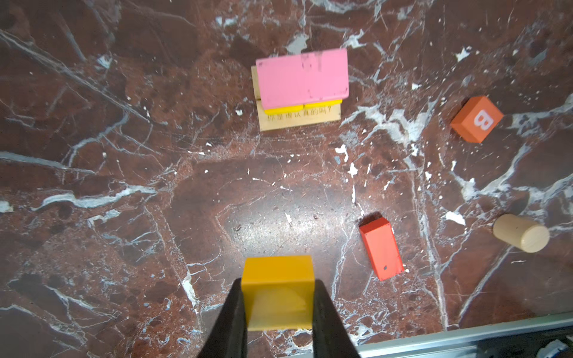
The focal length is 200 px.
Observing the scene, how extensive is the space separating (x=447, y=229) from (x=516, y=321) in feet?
0.57

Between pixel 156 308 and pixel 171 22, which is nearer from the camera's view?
pixel 171 22

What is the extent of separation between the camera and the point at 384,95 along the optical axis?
197 millimetres

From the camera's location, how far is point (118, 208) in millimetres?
210

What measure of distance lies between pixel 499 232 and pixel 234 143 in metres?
0.31

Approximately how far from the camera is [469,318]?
0.26m

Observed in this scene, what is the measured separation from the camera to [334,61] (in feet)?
0.44

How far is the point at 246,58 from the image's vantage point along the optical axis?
0.18m

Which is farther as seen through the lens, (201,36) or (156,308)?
(156,308)

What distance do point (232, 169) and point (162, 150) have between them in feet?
0.23

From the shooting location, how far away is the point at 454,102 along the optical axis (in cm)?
20.1

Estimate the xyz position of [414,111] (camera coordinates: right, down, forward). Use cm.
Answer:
(12.9, -6.3, 20.1)

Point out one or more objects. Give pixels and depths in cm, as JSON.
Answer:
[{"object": "tan plank", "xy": [297, 119], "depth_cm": 18.4}, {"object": "red brick", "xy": [381, 248], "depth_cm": 21.6}, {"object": "orange-yellow cube", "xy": [277, 291], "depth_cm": 8.3}, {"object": "pink brick", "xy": [302, 77], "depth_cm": 13.5}, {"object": "tan cylinder", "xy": [520, 232], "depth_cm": 20.8}]

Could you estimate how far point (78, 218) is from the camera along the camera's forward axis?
8.30 inches

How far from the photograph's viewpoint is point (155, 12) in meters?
0.17

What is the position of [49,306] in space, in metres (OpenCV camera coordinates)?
(-0.273, 0.139, 0.232)

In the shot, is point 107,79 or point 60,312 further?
point 60,312

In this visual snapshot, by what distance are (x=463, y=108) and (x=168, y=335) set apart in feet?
1.34
